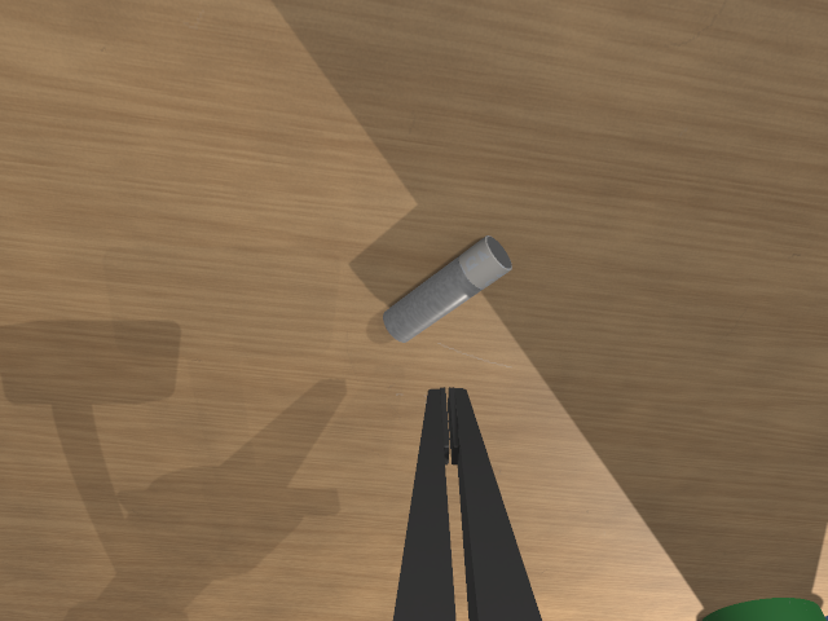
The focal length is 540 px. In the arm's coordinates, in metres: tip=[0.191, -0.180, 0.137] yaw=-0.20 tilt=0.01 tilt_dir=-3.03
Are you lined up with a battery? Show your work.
Battery: at (448, 289)
Spot straight below the gripper: (440, 291)
Error right in the picture ≈ 0.003 m
Error up in the picture ≈ 0.002 m
Picture right, in the arm's axes = (cos(yaw), sin(yaw)) = (cos(-0.20), sin(-0.20)) = (0.980, -0.199)
Picture up, in the arm's axes = (-sin(yaw), cos(yaw)) = (0.199, 0.980)
Move = error right × picture right + error up × picture up = 0.003 × (0.980, -0.199) + 0.002 × (0.199, 0.980) = (0.003, 0.001) m
New position = tip + move = (0.191, -0.180) + (0.003, 0.001) = (0.194, -0.179) m
Distance to move = √(0.003² + 0.001²) = 0.003 m
Lined up (within 0.02 m)? 0.003 < 0.02, so yes
